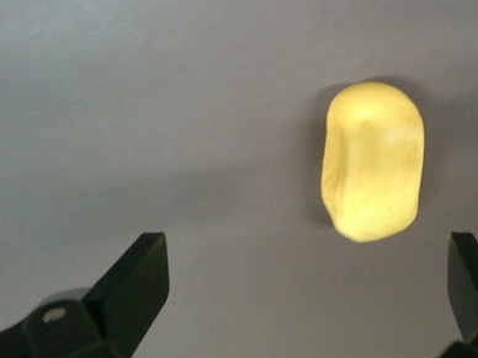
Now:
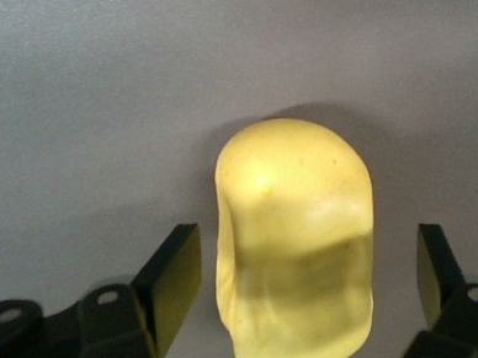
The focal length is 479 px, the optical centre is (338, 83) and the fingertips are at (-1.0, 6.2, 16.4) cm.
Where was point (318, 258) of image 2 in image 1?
[392, 161]
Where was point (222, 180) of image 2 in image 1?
[335, 115]
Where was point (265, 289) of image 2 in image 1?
[361, 177]
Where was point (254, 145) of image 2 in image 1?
[357, 94]
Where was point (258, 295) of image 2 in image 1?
[357, 180]
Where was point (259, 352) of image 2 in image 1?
[354, 215]
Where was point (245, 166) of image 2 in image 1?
[352, 106]
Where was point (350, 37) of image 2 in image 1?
[411, 36]
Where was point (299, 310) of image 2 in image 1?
[382, 193]
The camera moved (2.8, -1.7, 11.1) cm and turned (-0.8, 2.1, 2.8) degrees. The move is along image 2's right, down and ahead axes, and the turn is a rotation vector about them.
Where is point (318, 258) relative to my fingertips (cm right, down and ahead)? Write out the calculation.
In image 1: (392, 161)
Lens distortion: small
Corrected for the turn = (392, 161) rotated by (0.8, -2.1, -2.8) degrees = (378, 152)
Parallax in y = 152 - 258 = -106 px
Pixels from centre = 152 - 83 = 69 px
Depth = (focal length * move down - pixels from centre * move ahead) / parallax = (479 * (-1.7) - 69 * 11.1) / (-106) = (-814.3 - 765.9) / (-106) = -1580.2 / (-106) = 14.9 cm
Right of the camera = (x - centre x) * depth / focal length = (318 - 338) * 14.9 / 479 = -0.6 cm
Down from the camera = (y - centre y) * depth / focal length = (258 - 83) * 14.9 / 479 = 5.4 cm
From the fingertips = (right, down, depth) - fingertips = (-0.6, 5.4, 14.9) - (-1.0, 6.2, 16.4) = (0.4, -0.8, -1.5) cm
Between the fingers? yes
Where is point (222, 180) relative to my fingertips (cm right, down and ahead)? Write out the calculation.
In image 1: (335, 115)
Lens distortion: small
Corrected for the turn = (335, 115) rotated by (0.8, -2.1, -2.8) degrees = (319, 109)
Parallax in x = 319 - 222 = 97 px
Pixels from centre = 319 - 338 = -19 px
Depth = (focal length * move right - pixels from centre * move ahead) / parallax = (479 * 2.8 - (-19) * 11.1) / 97 = (1341.2 - (-210.9)) / 97 = 1552.1 / 97 = 16.0 cm
Right of the camera = (x - centre x) * depth / focal length = (222 - 338) * 16.0 / 479 = -3.9 cm
Down from the camera = (y - centre y) * depth / focal length = (180 - 83) * 16.0 / 479 = 3.2 cm
From the fingertips = (right, down, depth) - fingertips = (-3.9, 3.2, 16.0) - (-1.0, 6.2, 16.4) = (-2.9, -3.0, -0.4) cm
Between the fingers? no
